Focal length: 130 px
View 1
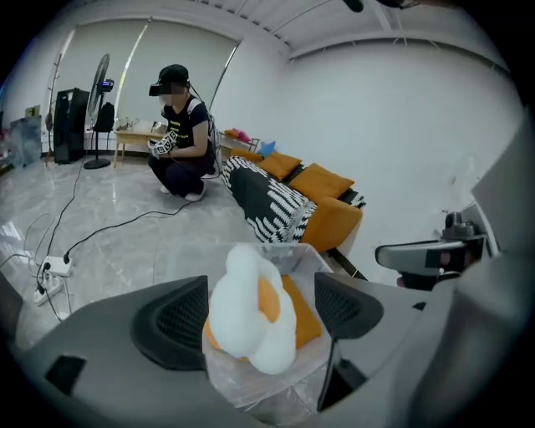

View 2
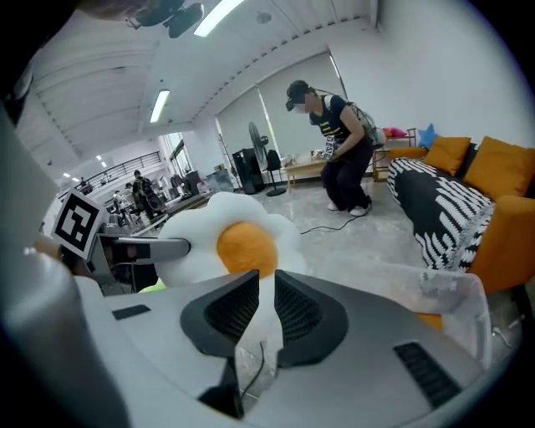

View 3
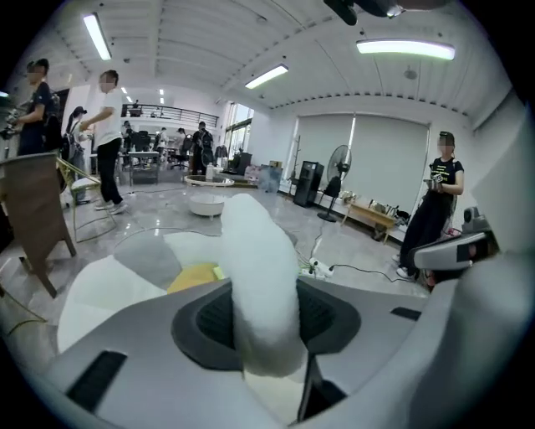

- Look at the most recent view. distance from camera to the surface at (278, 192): 4039 millimetres
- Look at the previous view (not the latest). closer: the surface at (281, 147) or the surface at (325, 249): the surface at (325, 249)
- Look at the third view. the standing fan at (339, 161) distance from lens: 2012 millimetres
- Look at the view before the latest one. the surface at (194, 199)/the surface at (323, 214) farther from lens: the surface at (194, 199)
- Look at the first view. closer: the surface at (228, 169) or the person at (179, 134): the person at (179, 134)
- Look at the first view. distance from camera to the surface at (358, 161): 959 millimetres
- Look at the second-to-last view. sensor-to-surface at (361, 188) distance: 1027 millimetres
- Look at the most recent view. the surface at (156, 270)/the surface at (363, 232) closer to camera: the surface at (156, 270)
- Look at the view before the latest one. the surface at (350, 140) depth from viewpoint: 807 millimetres
